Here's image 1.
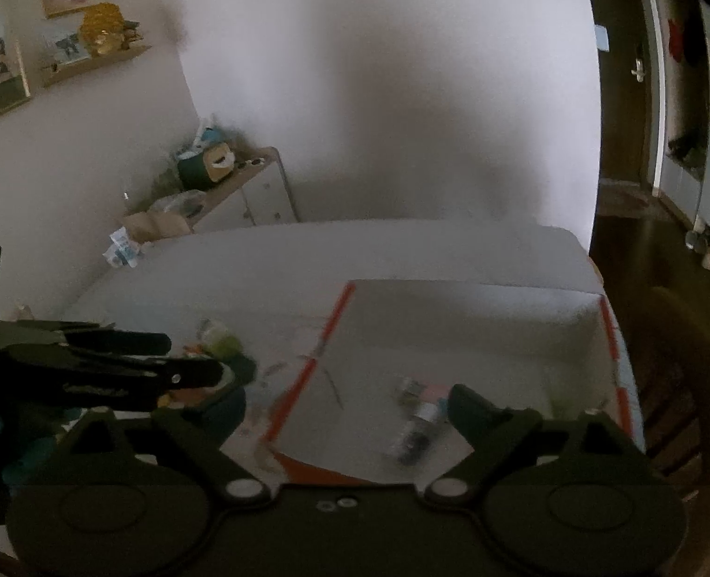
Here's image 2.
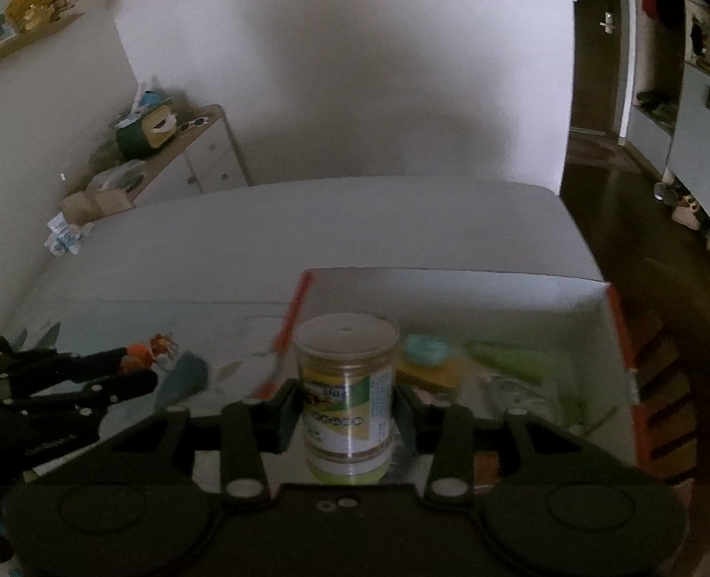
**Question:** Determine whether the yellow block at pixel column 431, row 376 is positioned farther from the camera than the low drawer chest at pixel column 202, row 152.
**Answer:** No

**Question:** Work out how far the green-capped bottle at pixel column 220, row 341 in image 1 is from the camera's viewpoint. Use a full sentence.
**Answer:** From where the picture was taken, the green-capped bottle at pixel column 220, row 341 in image 1 is about 44.9 cm away.

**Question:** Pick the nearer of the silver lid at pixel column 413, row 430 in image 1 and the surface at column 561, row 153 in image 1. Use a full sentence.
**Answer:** Comparing the silver lid at pixel column 413, row 430 in image 1 and the surface at column 561, row 153 in image 1, the smaller distance from the camera belongs to the silver lid at pixel column 413, row 430 in image 1.

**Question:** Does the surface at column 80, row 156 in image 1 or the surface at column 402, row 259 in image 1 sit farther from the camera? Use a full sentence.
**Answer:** From the camera's viewpoint, the farther of the surface at column 80, row 156 in image 1 and the surface at column 402, row 259 in image 1 is the surface at column 80, row 156 in image 1.

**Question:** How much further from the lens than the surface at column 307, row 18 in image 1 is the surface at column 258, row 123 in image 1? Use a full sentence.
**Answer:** How much farther the surface at column 258, row 123 in image 1 is than the surface at column 307, row 18 in image 1 from the camera: 32.0 cm.

